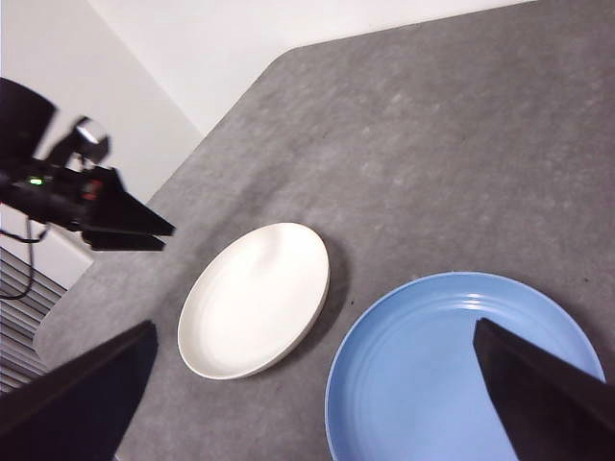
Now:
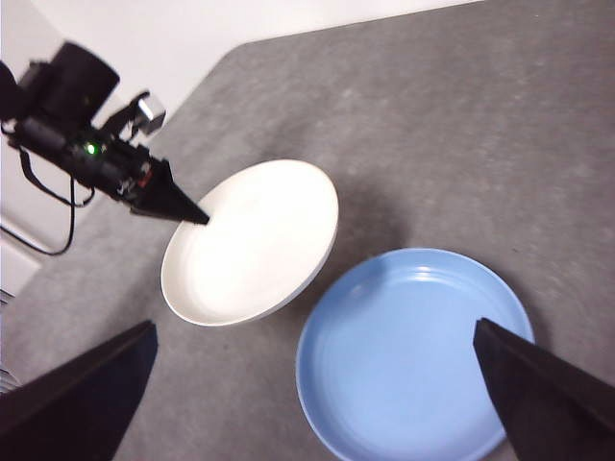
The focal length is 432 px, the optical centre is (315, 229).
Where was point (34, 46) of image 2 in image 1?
[95, 53]
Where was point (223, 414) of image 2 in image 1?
[248, 439]
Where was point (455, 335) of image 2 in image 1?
hidden
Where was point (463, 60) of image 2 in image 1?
[528, 61]
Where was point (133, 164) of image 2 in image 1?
moved
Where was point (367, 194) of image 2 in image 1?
[413, 207]
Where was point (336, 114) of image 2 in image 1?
[384, 120]
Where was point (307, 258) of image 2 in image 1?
moved
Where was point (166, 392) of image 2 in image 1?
[193, 408]
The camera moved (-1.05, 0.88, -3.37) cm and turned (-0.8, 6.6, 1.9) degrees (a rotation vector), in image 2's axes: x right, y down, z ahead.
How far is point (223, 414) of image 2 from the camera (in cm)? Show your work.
Same point in image 1: (248, 439)
Lens distortion: small
With the camera's turn undone = (248, 439) rotated by (0.8, -6.6, -1.9) degrees = (204, 439)
Parallax in y = 439 - 414 = 25 px
Pixels from centre = 439 - 229 = 210 px
Depth = (focal length · move down - pixels from centre · move ahead) / parallax = (432 · 0.88 - 210 · (-3.37)) / 25 = (380.16 - (-707.7)) / 25 = 1087.86 / 25 = 43.5 cm
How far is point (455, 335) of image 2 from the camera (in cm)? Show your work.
Same point in image 1: hidden, so can't triangulate
Depth ≈ 37.1 cm
